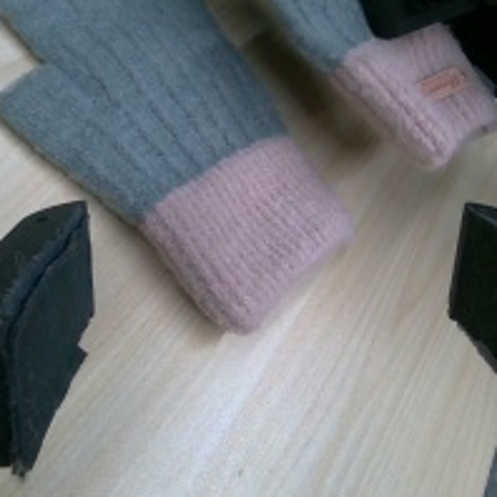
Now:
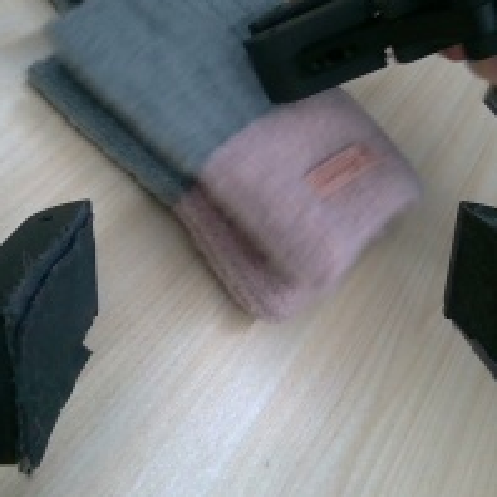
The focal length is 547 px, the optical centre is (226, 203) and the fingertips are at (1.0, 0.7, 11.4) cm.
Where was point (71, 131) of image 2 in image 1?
[36, 159]
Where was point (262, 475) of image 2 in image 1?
[235, 484]
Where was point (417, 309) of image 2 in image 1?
[392, 311]
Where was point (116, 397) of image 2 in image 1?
[87, 415]
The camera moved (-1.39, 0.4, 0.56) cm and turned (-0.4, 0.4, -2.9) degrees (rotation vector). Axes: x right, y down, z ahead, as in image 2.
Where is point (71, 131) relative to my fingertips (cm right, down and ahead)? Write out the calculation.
Match in image 1: (36, 159)
Lens distortion: small
Corrected for the turn = (36, 159) rotated by (0.4, -0.4, 2.9) degrees = (34, 145)
Parallax in x = 34 − 71 = -37 px
Pixels from centre = 34 − 226 = -192 px
Depth = (focal length × move right − pixels from centre × move ahead) / parallax = (547 × (-1.39) − (-192) × 0.56) / (-37) = (-760.33 − (-107.52)) / (-37) = -652.81 / (-37) = 17.6 cm
Right of the camera = (x − centre x) × depth / focal length = (71 − 226) × 17.6 / 547 = -5.0 cm
Down from the camera = (y − centre y) × depth / focal length = (131 − 203) × 17.6 / 547 = -2.3 cm
From the fingertips = (right, down, depth) − fingertips = (-5.0, -2.3, 17.6) − (1.0, 0.7, 11.4) = (-6.0, -3.0, 6.2) cm
Is that point where the fingertips would close? no
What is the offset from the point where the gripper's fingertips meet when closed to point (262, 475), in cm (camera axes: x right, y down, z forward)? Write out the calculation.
Match in image 1: (235, 484)
Lens distortion: small
Corrected for the turn = (235, 484) rotated by (0.4, -0.4, 2.9) degrees = (217, 479)
Parallax in x = 217 − 262 = -45 px
Pixels from centre = 217 − 226 = -9 px
Depth = (focal length × move right − pixels from centre × move ahead) / parallax = (547 × (-1.39) − (-9) × 0.56) / (-45) = (-760.33 − (-5.04)) / (-45) = -755.29 / (-45) = 16.8 cm
Right of the camera = (x − centre x) × depth / focal length = (262 − 226) × 16.8 / 547 = 1.1 cm
Down from the camera = (y − centre y) × depth / focal length = (475 − 203) × 16.8 / 547 = 8.4 cm
From the fingertips = (right, down, depth) − fingertips = (1.1, 8.4, 16.8) − (1.0, 0.7, 11.4) = (0.1, 7.7, 5.4) cm
Is that point where the fingertips would close? no
